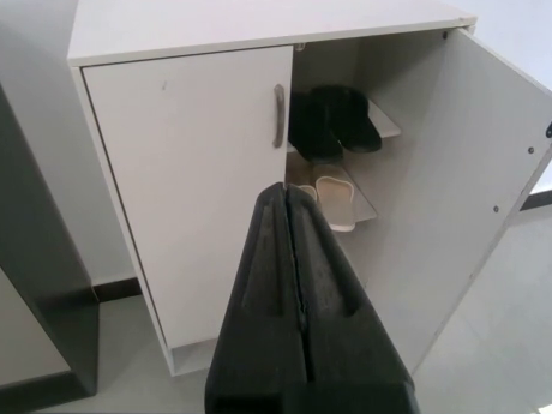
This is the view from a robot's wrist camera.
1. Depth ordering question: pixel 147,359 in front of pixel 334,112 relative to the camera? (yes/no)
no
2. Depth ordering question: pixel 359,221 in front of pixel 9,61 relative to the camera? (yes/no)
no
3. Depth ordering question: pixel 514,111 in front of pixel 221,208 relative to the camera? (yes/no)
yes
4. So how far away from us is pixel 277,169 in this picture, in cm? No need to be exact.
Its depth is about 63 centimetres.
